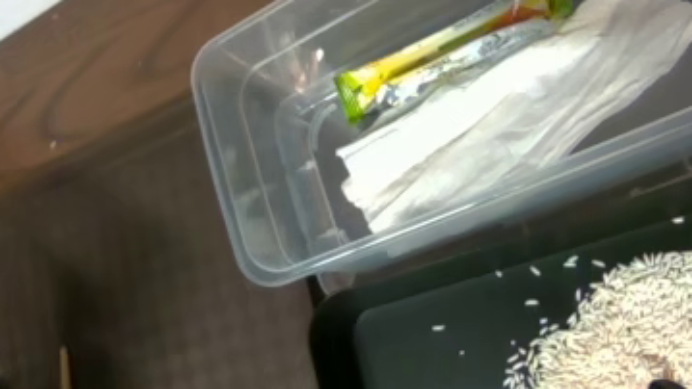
What's the length of the vector from the spot at column 313, row 349 to the spot at column 608, row 20, in centimeters? Answer in JSON. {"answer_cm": 24.1}
Would you say the spot at column 401, row 251 is behind the spot at column 45, row 230, depth-wise, from the camera's view? Answer in JSON. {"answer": false}
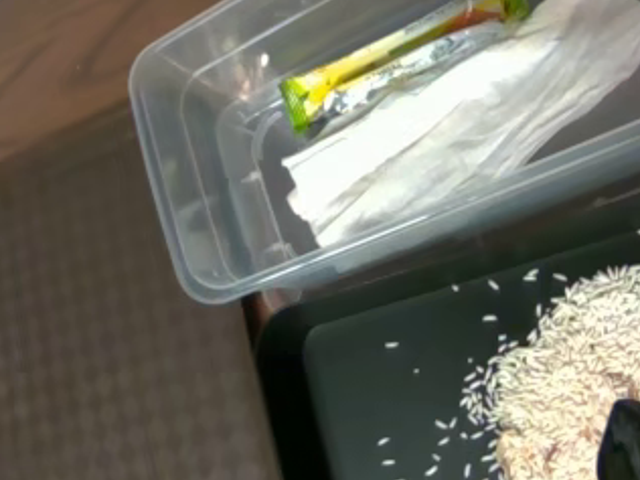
What's the length of the vector from the spot at column 426, row 306 to the spot at column 262, row 349, in centimeters? Answer in JSON. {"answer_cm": 9.4}
Would you say the spot at column 426, row 306 is behind the spot at column 122, row 260, depth-wise, from the camera's view? Answer in JSON. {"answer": false}
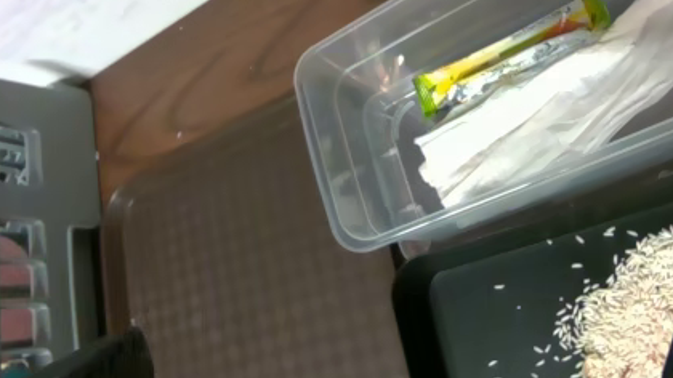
What's the length of the vector from the spot at column 122, row 40 to the spot at column 378, row 220, in centimeters? Answer in JSON. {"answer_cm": 38.4}
Would you say the spot at column 122, row 40 is behind the spot at column 662, row 295, depth-wise, from the camera's view? Answer in JSON. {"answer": true}
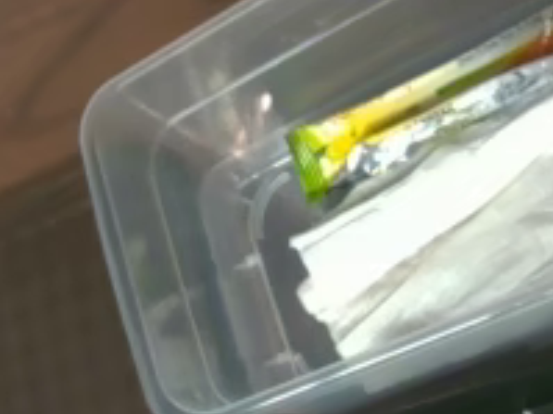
What's the length of the vector from the spot at column 501, row 220 to the spot at column 496, row 1, in centimeters? Answer in JSON. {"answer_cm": 9.0}
Would you say the spot at column 26, row 140 is behind the spot at column 398, row 270, depth-wise, from the camera's view? Answer in JSON. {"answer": true}
